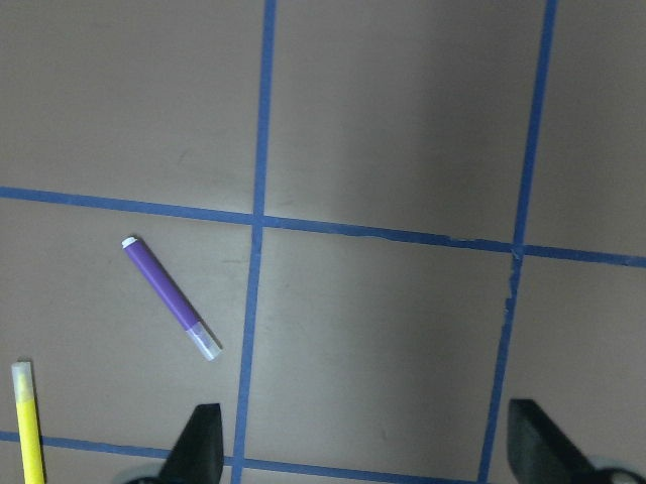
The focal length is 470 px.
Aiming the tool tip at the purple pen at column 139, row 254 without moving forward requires 0.182m to the left and 0.018m up.
